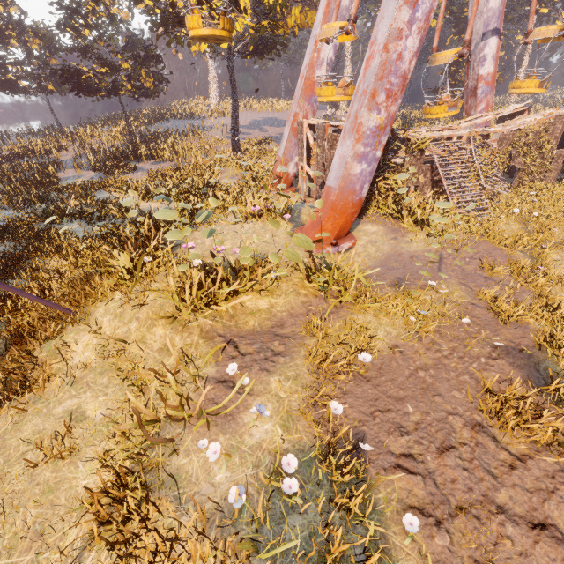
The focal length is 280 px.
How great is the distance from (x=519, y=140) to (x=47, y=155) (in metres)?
35.9

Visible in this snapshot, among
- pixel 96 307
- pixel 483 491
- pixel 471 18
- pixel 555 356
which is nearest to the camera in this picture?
pixel 483 491

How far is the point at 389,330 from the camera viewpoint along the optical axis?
21.8 feet

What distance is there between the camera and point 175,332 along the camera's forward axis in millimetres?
6918

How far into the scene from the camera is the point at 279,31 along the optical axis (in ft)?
62.0

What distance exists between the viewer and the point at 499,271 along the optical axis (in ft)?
30.8

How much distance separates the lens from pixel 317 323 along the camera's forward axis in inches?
267

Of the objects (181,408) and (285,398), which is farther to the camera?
(285,398)

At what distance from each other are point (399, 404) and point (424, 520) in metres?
1.82

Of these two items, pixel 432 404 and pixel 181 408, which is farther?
pixel 432 404

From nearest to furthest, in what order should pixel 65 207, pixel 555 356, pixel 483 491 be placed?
pixel 483 491
pixel 555 356
pixel 65 207

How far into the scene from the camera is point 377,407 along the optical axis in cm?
523

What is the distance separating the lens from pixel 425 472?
4227mm

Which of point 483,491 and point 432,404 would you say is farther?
point 432,404

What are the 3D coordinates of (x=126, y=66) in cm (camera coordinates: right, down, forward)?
(-1219, -1688, 2209)

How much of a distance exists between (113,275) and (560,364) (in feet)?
35.8

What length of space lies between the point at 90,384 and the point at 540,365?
31.1ft

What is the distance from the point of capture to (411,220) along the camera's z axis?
37.2 feet

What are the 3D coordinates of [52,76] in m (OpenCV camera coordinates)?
(-23.07, -20.68, 28.34)

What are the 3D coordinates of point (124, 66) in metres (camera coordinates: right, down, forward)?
(-12.85, -17.60, 23.03)

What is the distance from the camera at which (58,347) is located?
21.8ft

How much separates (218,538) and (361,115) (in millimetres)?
11069

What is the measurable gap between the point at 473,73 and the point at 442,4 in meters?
6.34
